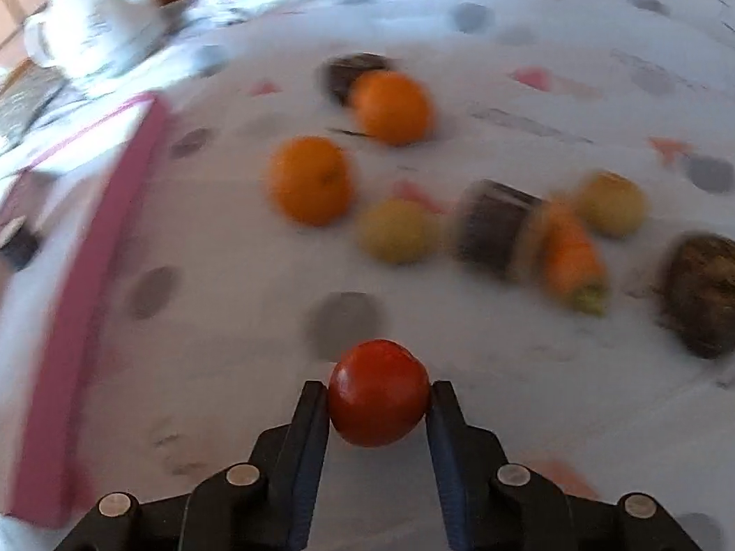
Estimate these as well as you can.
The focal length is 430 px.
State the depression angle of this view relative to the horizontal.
53 deg.

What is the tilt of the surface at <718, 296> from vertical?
69 deg.

